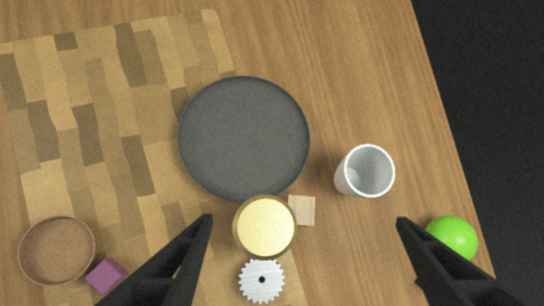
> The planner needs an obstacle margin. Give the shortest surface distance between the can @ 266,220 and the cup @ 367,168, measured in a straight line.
Roughly 3.0 inches
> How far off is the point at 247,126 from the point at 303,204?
Roughly 4.8 inches
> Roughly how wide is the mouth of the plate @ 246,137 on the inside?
Roughly 6.1 inches
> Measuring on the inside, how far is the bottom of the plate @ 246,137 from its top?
Roughly 0.6 inches
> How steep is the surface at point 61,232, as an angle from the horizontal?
Roughly 0 degrees
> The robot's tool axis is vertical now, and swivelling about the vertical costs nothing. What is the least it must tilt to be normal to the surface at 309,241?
Roughly 0 degrees
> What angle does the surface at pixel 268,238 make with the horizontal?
Roughly 0 degrees
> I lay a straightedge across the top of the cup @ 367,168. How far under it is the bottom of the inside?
Roughly 2.8 inches
